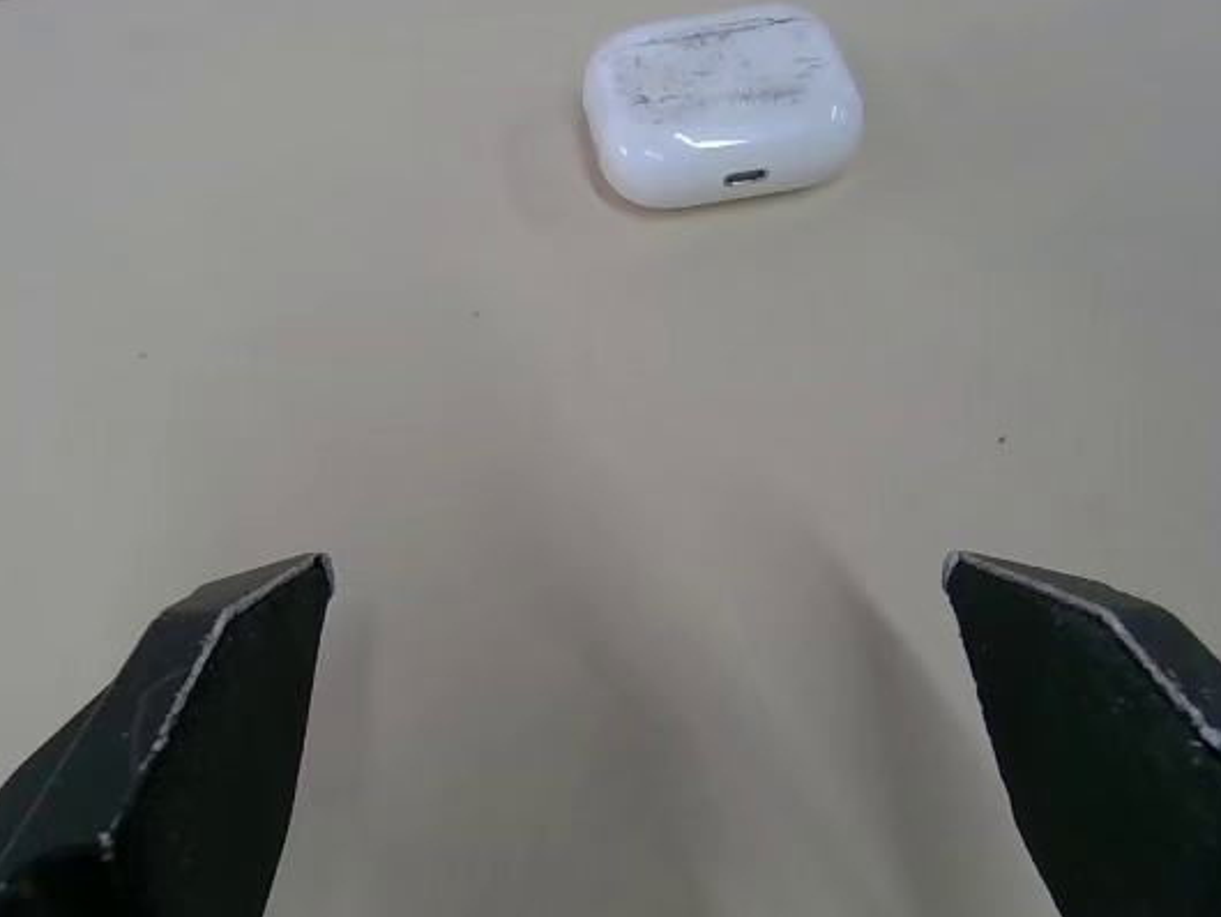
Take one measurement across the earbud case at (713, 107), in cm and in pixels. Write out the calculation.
True span ≈ 4.7 cm
Opposite edges: (591, 128), (855, 84)
Apparent span = √((855 - 591)² + (128 - 84)²) = 268 px
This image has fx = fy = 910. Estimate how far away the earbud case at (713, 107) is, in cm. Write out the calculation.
Distance from the camera = focal length · true span / apparent span = 910 · 4.7 / 268 = 16.0 cm
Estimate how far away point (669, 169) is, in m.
0.161
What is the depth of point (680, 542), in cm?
13.0
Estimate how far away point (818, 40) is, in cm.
16.3
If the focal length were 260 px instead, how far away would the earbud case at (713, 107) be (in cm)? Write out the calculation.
Distance from the camera = focal length · true span / apparent span = 260 · 4.7 / 268 = 4.6 cm
